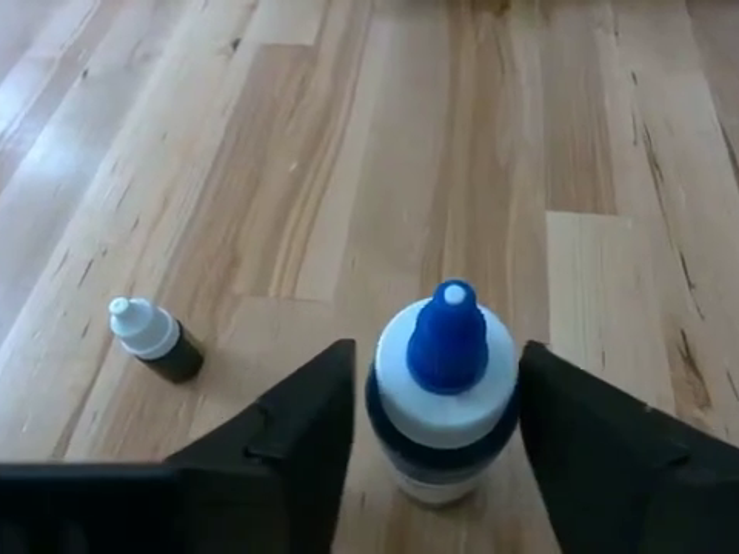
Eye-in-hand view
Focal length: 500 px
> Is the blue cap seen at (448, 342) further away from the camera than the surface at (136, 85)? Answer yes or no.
no
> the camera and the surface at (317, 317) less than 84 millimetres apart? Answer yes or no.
no
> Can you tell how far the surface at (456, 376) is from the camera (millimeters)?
86
